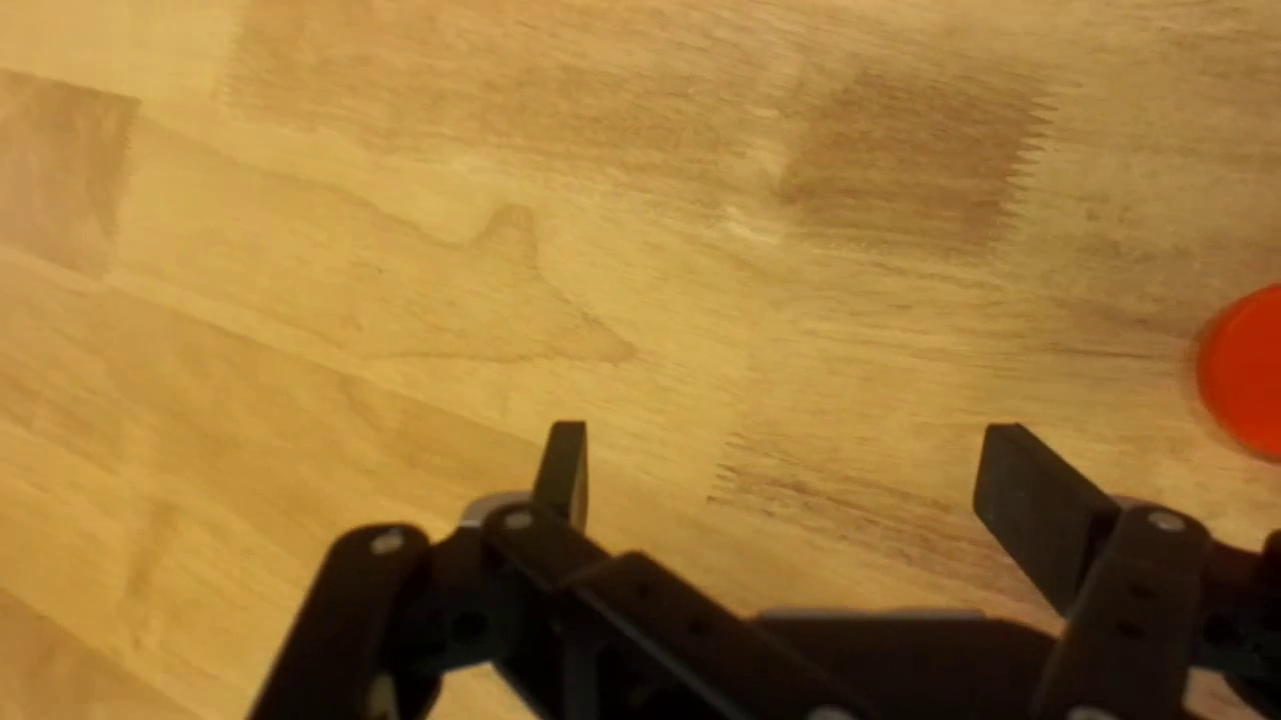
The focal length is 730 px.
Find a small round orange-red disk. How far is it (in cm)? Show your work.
Position in the image: (1238, 361)
Edge pixels: (1238, 301), (1238, 441)
Size in pixels = 441 - 301 = 140 px
Physical size ~ 2.9 cm
Distance = focal length * physical size / size in pixels = 730 * 2.9 / 140 = 15.1 cm
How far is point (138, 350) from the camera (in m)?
0.298
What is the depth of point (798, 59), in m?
0.195
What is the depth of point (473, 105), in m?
0.234
